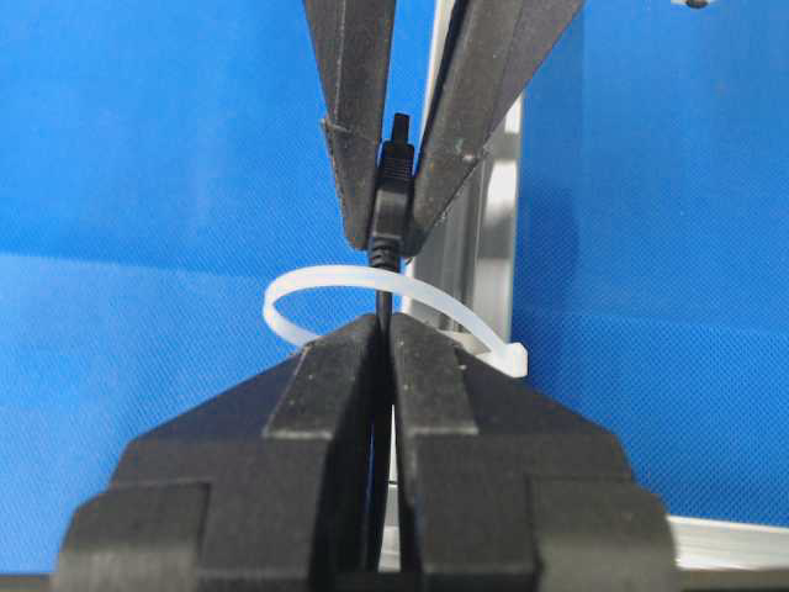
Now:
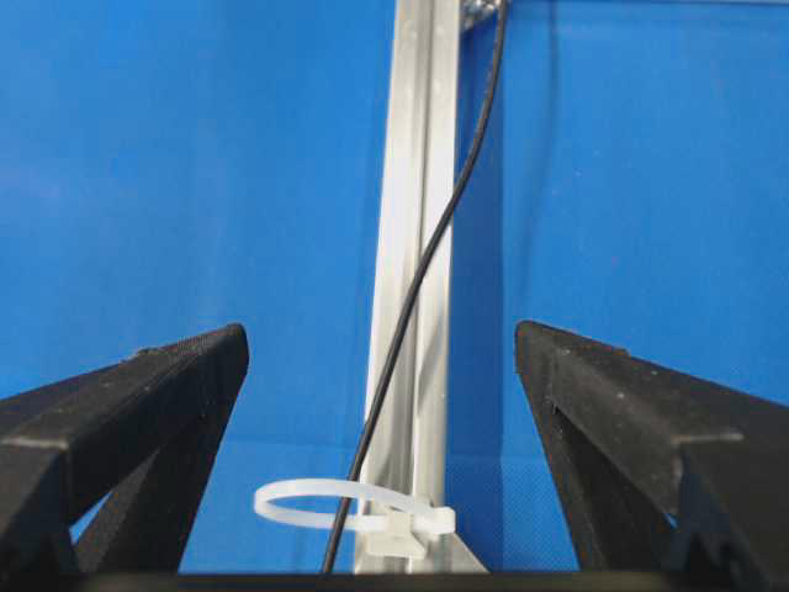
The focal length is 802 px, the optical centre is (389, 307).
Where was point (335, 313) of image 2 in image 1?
hidden
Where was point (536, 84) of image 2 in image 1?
out of view
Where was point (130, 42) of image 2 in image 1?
out of view
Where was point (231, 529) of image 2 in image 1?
[225, 376]
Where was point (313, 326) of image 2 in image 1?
hidden
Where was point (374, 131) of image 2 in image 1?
out of view
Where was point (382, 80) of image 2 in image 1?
out of view
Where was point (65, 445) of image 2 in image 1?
on the gripper
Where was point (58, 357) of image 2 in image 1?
[24, 168]
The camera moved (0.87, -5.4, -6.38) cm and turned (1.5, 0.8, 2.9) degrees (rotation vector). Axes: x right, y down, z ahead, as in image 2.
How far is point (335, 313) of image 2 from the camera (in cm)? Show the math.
Match in image 1: hidden, so can't triangulate
Estimated depth ≈ 33.6 cm
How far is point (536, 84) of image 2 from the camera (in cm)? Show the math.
Match in image 1: out of view, so can't triangulate
Estimated depth ≈ 38.0 cm
